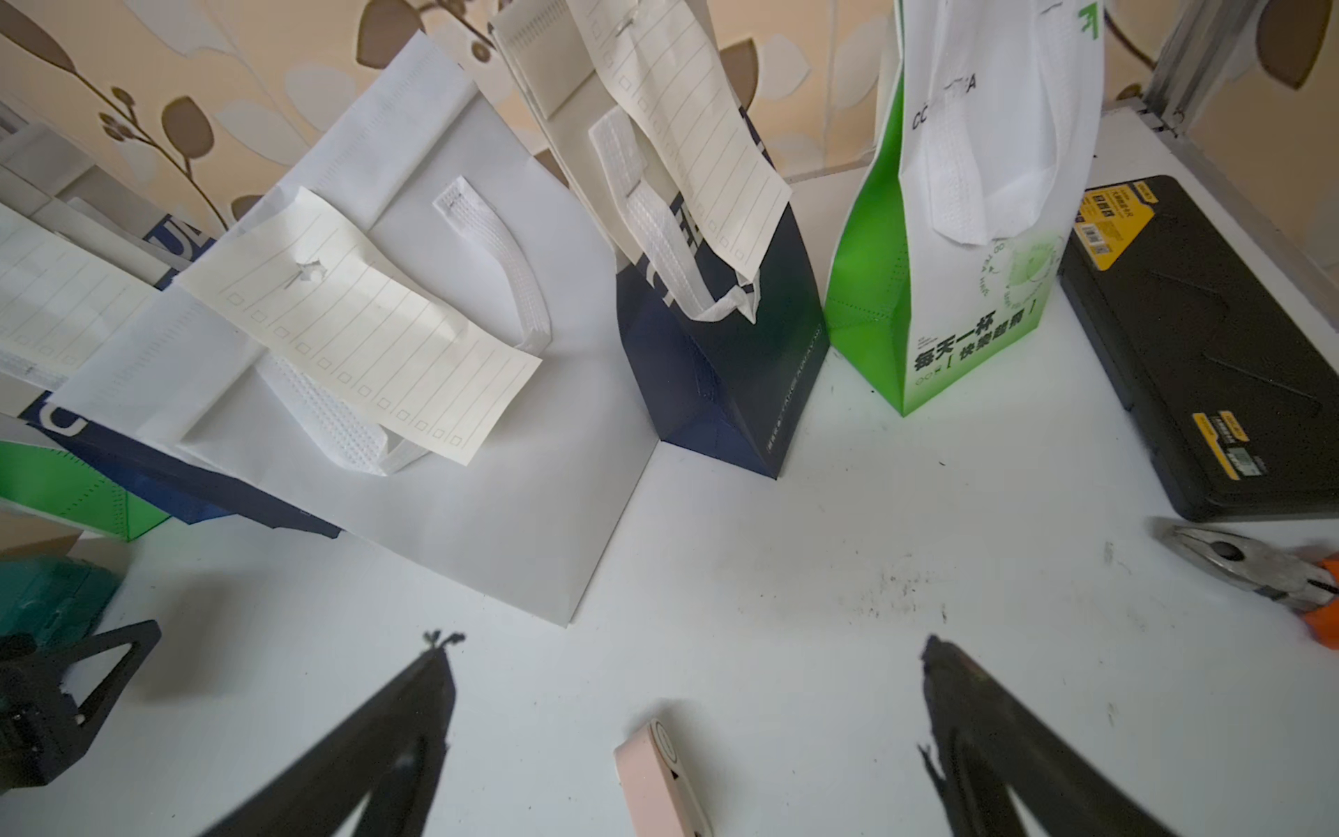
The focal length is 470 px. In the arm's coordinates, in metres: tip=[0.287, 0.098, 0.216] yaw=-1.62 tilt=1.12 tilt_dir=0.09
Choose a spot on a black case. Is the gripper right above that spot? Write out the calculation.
Black case: at (1224, 385)
Where the gripper would land: (786, 742)
Error right in the picture ≈ 0.273 m
Error up in the picture ≈ 0.158 m
Picture right, in the arm's axes = (cos(yaw), sin(yaw)) = (cos(-1.62), sin(-1.62)) = (-0.049, -0.999)
Picture up, in the arm's axes = (-sin(yaw), cos(yaw)) = (0.999, -0.049)
Move = error right × picture right + error up × picture up = 0.273 × (-0.049, -0.999) + 0.158 × (0.999, -0.049) = (0.144, -0.280) m
Goal = tip + move = (0.287, 0.098) + (0.144, -0.280) = (0.431, -0.182) m
Length of the move = √(0.144² + (-0.280)²) = 0.315 m
Lined up (within 0.02 m)? 0.315 ≥ 0.02, so no
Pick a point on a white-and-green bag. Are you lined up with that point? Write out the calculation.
White-and-green bag: at (959, 219)
Where the gripper would land: (786, 742)
Error right in the picture ≈ 0.125 m
Error up in the picture ≈ 0.198 m
Picture right, in the arm's axes = (cos(yaw), sin(yaw)) = (cos(-1.62), sin(-1.62)) = (-0.049, -0.999)
Picture up, in the arm's axes = (-sin(yaw), cos(yaw)) = (0.999, -0.049)
Move = error right × picture right + error up × picture up = 0.125 × (-0.049, -0.999) + 0.198 × (0.999, -0.049) = (0.192, -0.135) m
Goal = tip + move = (0.287, 0.098) + (0.192, -0.135) = (0.479, -0.037) m
Length of the move = √(0.192² + (-0.135)²) = 0.235 m
Lined up (within 0.02 m)? 0.235 ≥ 0.02, so no
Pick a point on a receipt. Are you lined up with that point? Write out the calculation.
Receipt: at (300, 280)
Where the gripper would land: (786, 742)
Error right in the picture ≈ -0.163 m
Error up in the picture ≈ 0.142 m
Picture right, in the arm's axes = (cos(yaw), sin(yaw)) = (cos(-1.62), sin(-1.62)) = (-0.049, -0.999)
Picture up, in the arm's axes = (-sin(yaw), cos(yaw)) = (0.999, -0.049)
Move = error right × picture right + error up × picture up = -0.163 × (-0.049, -0.999) + 0.142 × (0.999, -0.049) = (0.150, 0.156) m
Goal = tip + move = (0.287, 0.098) + (0.150, 0.156) = (0.437, 0.254) m
Length of the move = √(0.150² + 0.156²) = 0.216 m
Lined up (within 0.02 m)? 0.216 ≥ 0.02, so no
